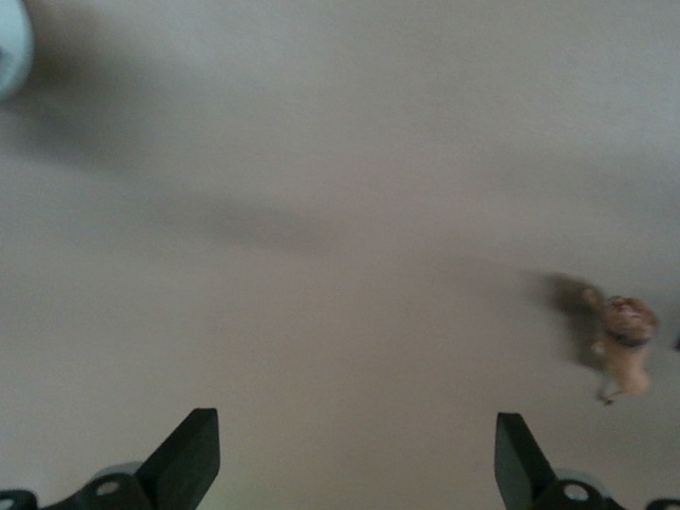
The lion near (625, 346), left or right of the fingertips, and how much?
Right 179 millimetres.
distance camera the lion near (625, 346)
~332 millimetres.
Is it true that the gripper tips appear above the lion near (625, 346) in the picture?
No.
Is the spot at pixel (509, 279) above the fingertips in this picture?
Yes.
